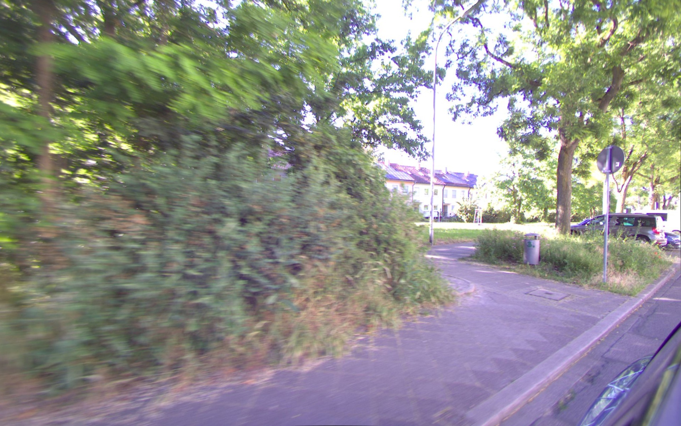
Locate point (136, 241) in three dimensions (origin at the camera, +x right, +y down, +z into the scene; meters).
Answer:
(-1.69, 0.26, 2.98)

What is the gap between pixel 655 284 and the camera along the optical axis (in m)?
7.60

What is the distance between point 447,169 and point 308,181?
225ft

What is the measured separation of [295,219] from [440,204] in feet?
200

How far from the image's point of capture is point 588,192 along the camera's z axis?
5249 centimetres

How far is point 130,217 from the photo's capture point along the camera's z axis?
3009 mm

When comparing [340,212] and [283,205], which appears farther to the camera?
[340,212]

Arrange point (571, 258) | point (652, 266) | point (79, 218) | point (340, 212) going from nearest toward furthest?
point (79, 218) < point (340, 212) < point (571, 258) < point (652, 266)

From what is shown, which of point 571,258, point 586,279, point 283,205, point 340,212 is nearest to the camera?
point 283,205

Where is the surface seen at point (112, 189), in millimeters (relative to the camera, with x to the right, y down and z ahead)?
(-1980, -165, 3127)

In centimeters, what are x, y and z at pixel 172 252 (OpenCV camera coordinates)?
(-143, 37, 307)

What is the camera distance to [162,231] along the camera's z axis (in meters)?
3.07

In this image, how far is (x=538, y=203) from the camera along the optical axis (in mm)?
39710

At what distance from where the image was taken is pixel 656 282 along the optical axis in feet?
25.9

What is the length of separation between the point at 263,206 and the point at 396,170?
2204 inches

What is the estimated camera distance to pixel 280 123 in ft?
14.6

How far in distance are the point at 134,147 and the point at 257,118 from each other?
163 cm

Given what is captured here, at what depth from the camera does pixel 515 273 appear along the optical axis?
8216 mm

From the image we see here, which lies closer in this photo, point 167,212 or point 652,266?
point 167,212

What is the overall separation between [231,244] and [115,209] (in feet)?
3.24

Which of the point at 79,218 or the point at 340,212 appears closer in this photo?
the point at 79,218

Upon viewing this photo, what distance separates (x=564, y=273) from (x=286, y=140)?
711cm

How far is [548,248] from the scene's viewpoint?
9238 mm
